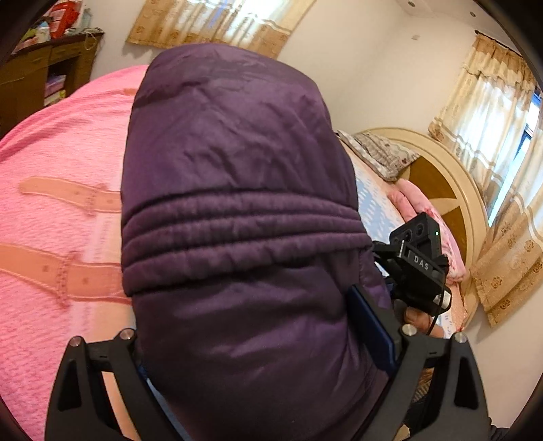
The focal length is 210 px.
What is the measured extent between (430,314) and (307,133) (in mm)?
275

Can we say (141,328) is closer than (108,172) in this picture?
Yes

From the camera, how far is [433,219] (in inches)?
8.89

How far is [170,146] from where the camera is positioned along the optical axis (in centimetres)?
7.0

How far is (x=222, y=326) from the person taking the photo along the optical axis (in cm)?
6.3

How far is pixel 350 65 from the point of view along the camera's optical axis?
5.016 feet

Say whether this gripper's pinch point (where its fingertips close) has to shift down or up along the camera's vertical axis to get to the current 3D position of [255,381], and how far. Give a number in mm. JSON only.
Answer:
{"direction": "down", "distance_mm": 19}

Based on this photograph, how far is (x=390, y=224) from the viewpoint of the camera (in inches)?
23.14

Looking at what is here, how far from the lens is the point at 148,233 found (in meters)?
0.063

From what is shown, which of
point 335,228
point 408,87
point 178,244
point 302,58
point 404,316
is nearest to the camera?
point 178,244

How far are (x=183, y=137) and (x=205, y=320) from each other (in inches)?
2.59

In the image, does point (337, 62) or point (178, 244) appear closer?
point (178, 244)

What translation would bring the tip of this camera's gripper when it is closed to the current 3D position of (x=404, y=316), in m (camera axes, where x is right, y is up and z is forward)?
(0.174, -0.071, 0.076)

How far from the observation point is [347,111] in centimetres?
181.3

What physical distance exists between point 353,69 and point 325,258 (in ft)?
7.914

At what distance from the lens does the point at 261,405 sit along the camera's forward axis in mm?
60

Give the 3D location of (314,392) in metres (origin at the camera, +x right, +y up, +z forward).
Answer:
(0.021, -0.070, 0.070)

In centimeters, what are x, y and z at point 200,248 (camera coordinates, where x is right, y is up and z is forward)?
(-2.1, -0.5, 6.5)

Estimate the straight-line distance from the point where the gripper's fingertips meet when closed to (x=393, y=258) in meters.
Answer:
0.149

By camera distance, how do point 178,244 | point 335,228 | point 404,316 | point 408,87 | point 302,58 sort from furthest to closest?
1. point 302,58
2. point 408,87
3. point 404,316
4. point 335,228
5. point 178,244

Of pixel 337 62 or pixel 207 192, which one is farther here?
pixel 337 62

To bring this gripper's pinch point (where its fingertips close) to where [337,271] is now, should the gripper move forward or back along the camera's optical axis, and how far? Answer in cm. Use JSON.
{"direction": "back", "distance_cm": 3.8}

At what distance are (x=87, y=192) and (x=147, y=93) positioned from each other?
0.224m

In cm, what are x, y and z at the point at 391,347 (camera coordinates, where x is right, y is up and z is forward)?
(5.2, -4.8, 6.6)

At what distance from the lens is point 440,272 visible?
178 millimetres

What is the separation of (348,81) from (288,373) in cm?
245.4

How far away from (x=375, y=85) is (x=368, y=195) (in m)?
1.717
